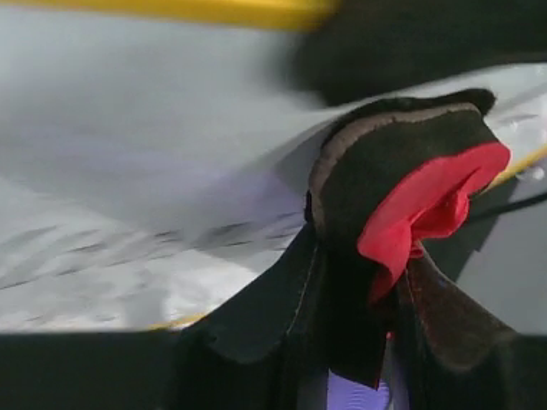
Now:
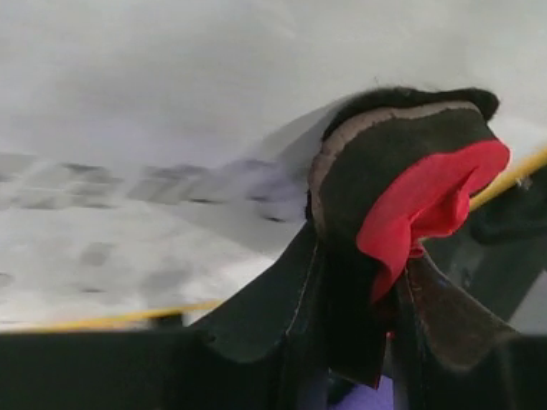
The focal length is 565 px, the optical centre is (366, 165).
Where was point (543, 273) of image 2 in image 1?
[474, 254]
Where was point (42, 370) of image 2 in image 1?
on the gripper
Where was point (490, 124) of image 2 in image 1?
moved
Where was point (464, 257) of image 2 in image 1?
hidden
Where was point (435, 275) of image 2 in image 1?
on the gripper
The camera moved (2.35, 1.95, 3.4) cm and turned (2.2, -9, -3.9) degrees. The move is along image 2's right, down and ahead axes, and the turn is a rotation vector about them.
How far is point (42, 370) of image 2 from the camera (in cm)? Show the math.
In image 1: it moves with the camera, so can't triangulate
Estimated depth ≈ 3.3 cm
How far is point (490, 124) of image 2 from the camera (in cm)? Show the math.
In image 1: it moved, so can't triangulate
Estimated depth ≈ 12.9 cm
